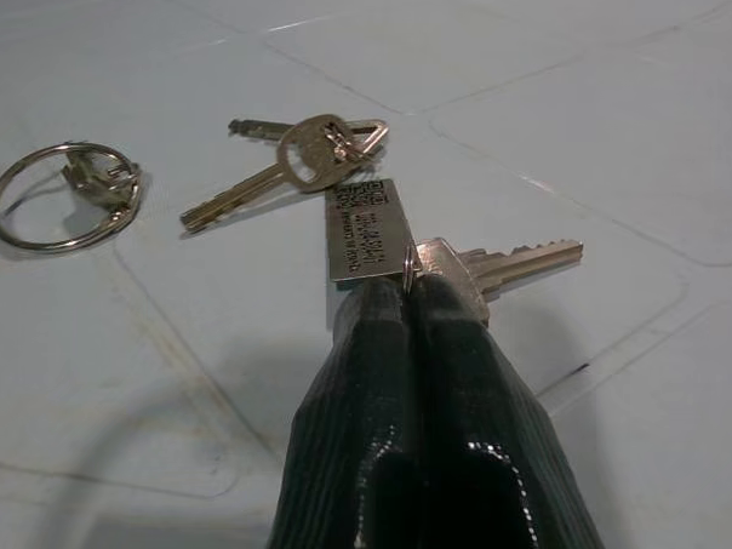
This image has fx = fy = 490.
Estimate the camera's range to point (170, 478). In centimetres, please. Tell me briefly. About 8.7 cm from the camera.
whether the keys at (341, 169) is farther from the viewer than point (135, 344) yes
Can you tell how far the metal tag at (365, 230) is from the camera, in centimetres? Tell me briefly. Looks like 15.3 cm.
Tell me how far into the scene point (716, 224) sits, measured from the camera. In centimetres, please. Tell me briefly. That's 13.0 cm.
